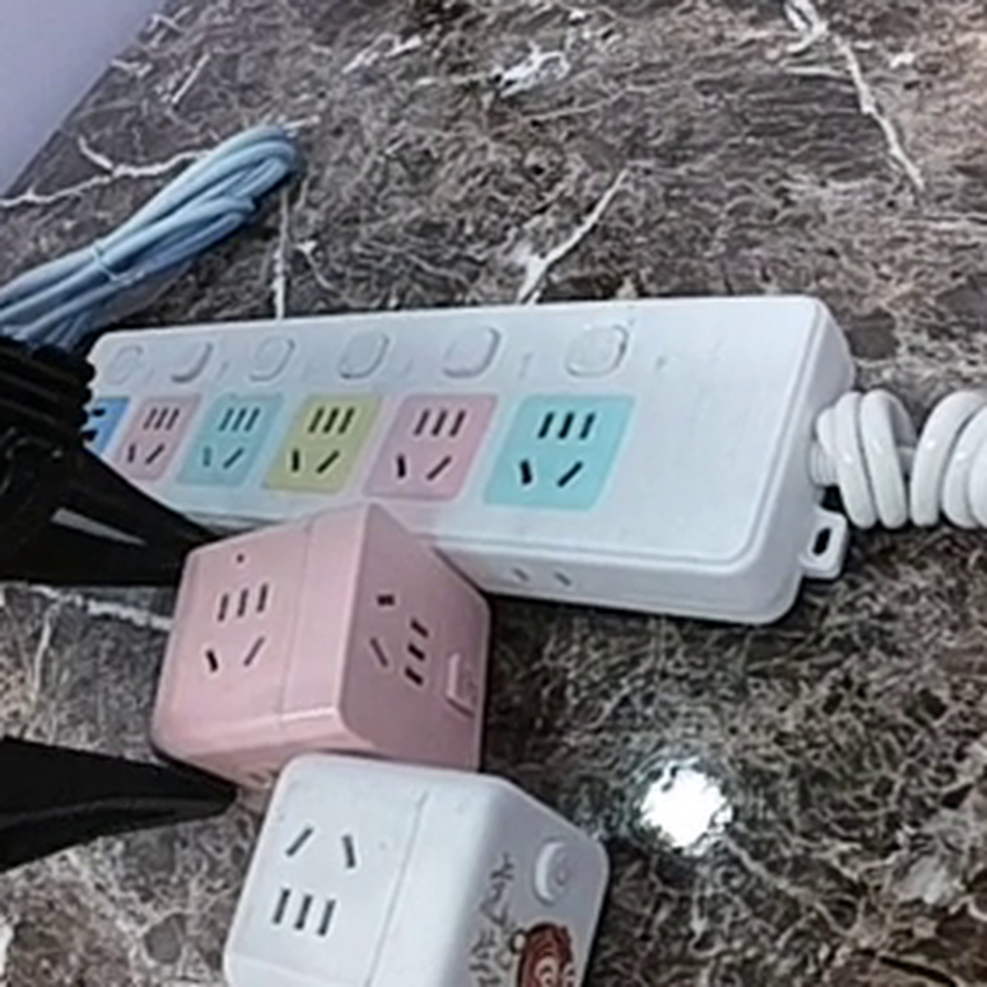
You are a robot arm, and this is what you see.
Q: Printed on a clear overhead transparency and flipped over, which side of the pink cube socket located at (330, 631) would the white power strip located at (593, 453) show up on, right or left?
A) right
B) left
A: B) left
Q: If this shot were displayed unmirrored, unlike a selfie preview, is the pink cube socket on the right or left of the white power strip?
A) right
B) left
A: B) left
